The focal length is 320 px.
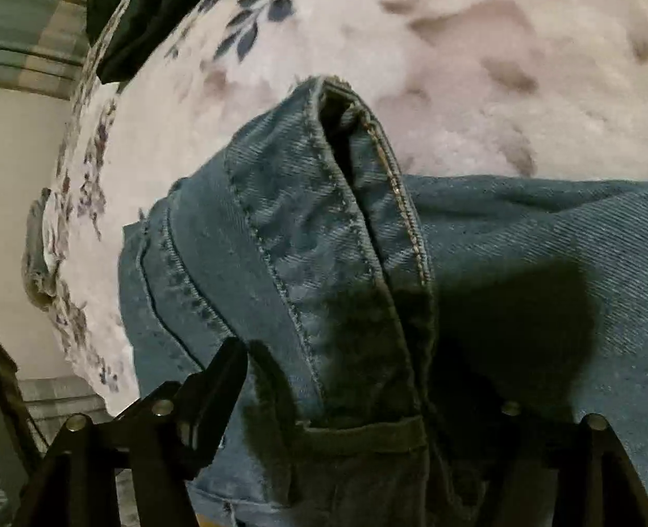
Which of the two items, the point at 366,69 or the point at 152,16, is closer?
the point at 366,69

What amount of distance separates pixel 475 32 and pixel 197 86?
0.21 meters

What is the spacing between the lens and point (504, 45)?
0.289 feet

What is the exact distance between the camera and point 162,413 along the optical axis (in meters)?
0.07

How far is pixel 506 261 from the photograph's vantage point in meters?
0.08

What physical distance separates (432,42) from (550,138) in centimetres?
6.4

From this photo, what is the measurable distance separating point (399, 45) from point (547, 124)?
0.07 metres

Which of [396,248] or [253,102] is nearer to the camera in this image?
[396,248]

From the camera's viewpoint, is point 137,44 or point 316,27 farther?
point 137,44

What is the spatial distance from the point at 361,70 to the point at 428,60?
32 mm

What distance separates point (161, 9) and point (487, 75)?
388mm

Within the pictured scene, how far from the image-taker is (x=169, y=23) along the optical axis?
27.0cm

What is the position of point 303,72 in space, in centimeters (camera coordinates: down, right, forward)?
(-10.0, -1.1, 14.7)

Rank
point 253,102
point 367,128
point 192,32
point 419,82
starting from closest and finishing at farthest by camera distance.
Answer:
1. point 367,128
2. point 419,82
3. point 253,102
4. point 192,32

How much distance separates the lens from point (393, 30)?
0.380 ft

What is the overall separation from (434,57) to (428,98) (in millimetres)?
20

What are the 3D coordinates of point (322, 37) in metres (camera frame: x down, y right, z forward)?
(-0.120, -0.001, 0.140)

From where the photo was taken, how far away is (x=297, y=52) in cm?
15.0

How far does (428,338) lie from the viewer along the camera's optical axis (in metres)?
0.08

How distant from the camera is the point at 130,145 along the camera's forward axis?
306mm

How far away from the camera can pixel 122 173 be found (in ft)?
1.04

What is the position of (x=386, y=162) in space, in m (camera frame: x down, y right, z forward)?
(-0.026, 0.016, 0.080)

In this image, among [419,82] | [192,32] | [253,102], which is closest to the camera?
[419,82]
